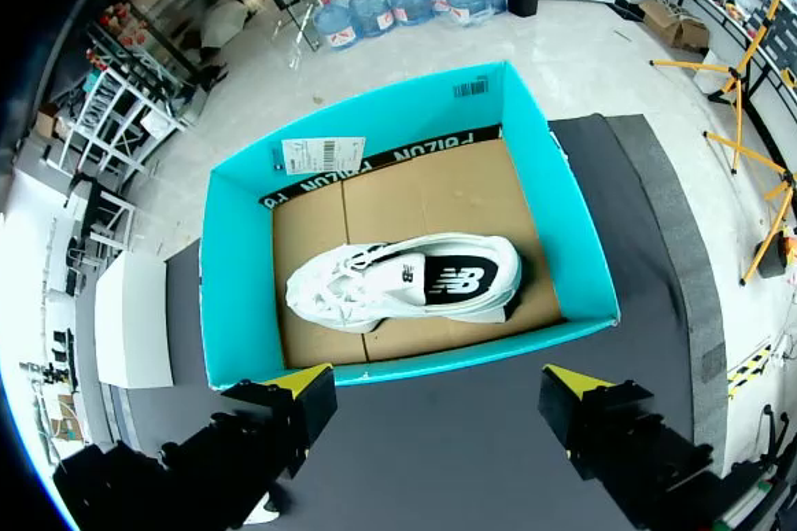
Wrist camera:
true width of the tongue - 0.040 m
